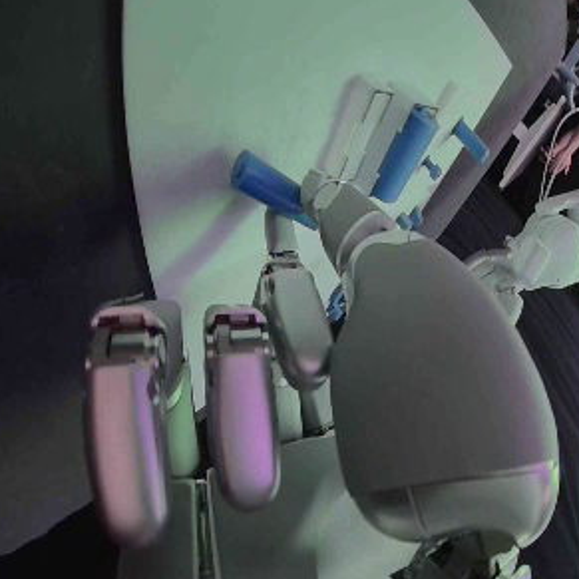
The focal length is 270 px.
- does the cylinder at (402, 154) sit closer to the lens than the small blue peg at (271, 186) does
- nope
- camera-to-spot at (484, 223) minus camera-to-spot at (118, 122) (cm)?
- 148.9 cm
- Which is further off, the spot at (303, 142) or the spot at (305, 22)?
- the spot at (303, 142)
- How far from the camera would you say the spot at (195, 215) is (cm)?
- 12.7 cm
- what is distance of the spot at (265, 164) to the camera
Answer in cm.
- 11.9 cm
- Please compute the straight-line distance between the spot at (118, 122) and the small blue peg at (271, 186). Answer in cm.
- 6.8 cm
